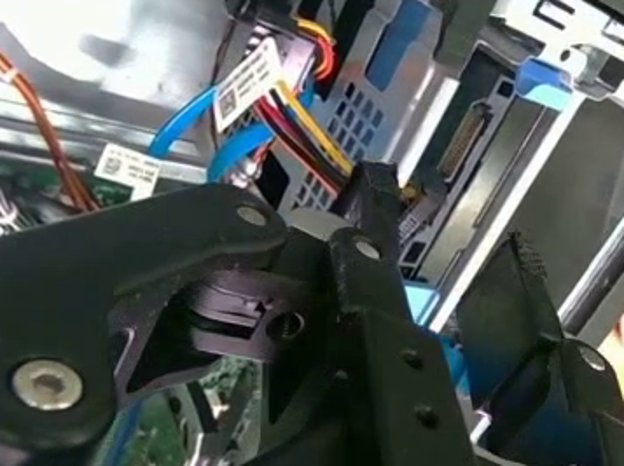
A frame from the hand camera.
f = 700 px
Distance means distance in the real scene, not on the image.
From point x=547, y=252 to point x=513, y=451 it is 153 millimetres.
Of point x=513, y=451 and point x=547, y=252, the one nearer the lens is point x=513, y=451.
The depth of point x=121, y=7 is 288 millimetres.
